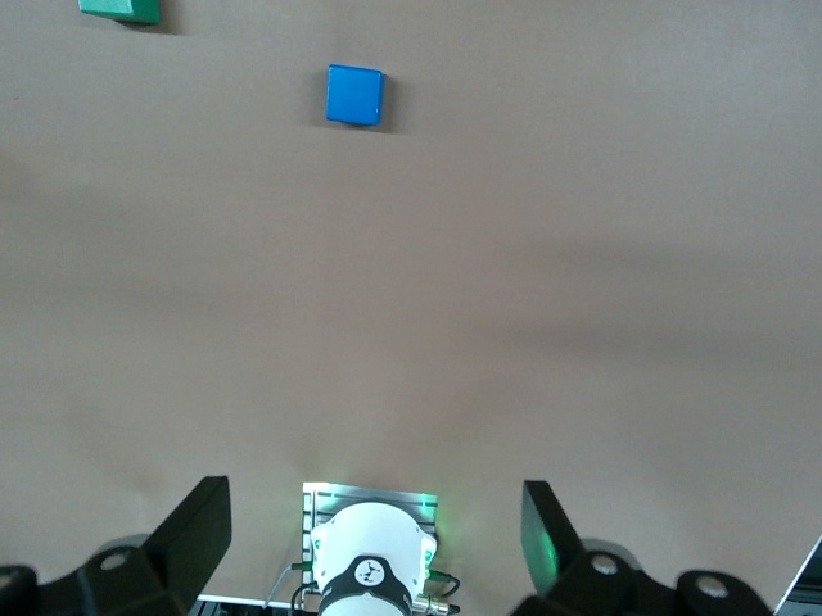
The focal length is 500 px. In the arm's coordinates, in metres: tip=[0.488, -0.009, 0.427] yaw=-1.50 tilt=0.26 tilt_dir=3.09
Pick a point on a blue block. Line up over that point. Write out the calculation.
Blue block: at (355, 89)
Spot straight below the gripper: (412, 222)
Gap right in the picture ≈ -0.052 m
Gap up in the picture ≈ 0.138 m
Picture right, in the arm's axes = (cos(yaw), sin(yaw)) = (cos(-1.50), sin(-1.50)) = (0.071, -0.997)
Picture up, in the arm's axes = (-sin(yaw), cos(yaw)) = (0.997, 0.071)
Move = gap right × picture right + gap up × picture up = -0.052 × (0.071, -0.997) + 0.138 × (0.997, 0.071) = (0.134, 0.062) m
Target = tip + move = (0.488, -0.009) + (0.134, 0.062) = (0.622, 0.053) m
Length of the move = √(0.134² + 0.062²) = 0.148 m
Lined up to begin with (within 0.02 m)? 0.148 ≥ 0.02, so no
